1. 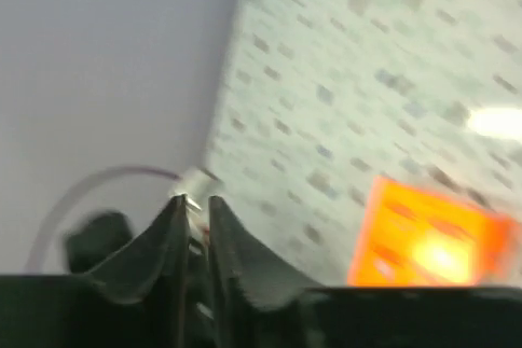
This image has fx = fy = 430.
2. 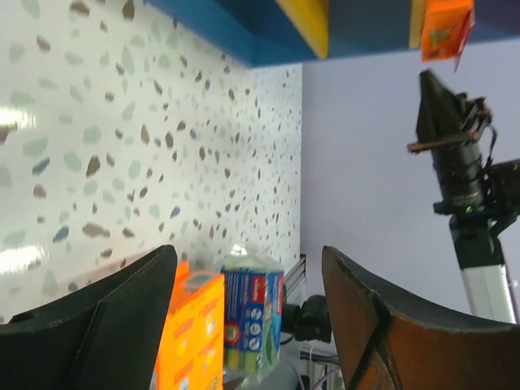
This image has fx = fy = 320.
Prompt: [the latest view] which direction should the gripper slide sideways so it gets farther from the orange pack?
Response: left

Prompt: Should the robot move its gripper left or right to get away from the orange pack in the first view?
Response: left

